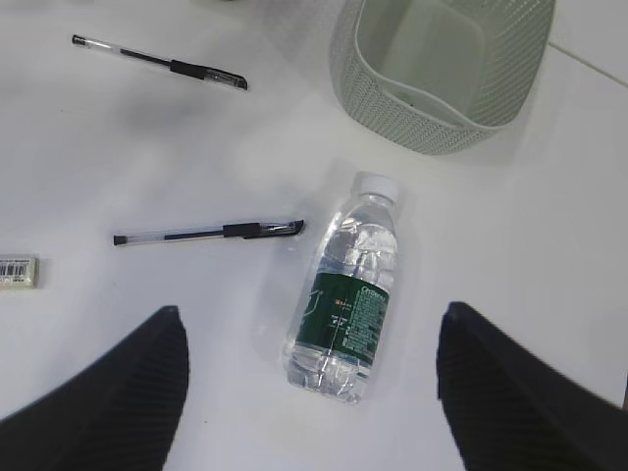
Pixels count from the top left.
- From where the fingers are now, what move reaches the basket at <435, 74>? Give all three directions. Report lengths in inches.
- Right 5.3 in, up 0.1 in and forward 15.9 in
